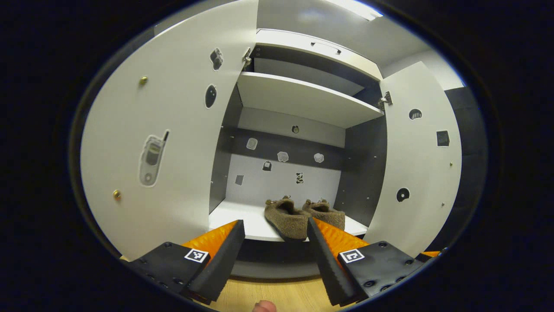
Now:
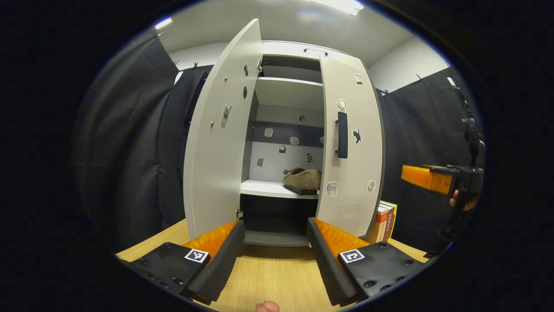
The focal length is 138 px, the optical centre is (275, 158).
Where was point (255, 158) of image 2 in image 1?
[233, 174]
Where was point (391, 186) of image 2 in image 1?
hidden
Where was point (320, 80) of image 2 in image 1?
[325, 83]
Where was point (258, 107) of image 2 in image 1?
[242, 110]
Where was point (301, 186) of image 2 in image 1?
[287, 234]
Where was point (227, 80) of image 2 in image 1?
[158, 79]
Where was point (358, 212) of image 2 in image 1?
hidden
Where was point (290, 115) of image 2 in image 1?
[281, 123]
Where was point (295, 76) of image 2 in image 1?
[295, 75]
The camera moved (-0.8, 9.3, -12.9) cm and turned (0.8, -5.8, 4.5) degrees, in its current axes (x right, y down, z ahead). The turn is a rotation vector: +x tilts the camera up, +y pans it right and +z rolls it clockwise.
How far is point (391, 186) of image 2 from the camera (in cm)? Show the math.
In image 1: hidden, so can't triangulate
Estimated depth: about 90.3 cm
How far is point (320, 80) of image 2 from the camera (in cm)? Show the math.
In image 1: (325, 83)
Lens distortion: too large to triangulate
Estimated depth: about 56.5 cm
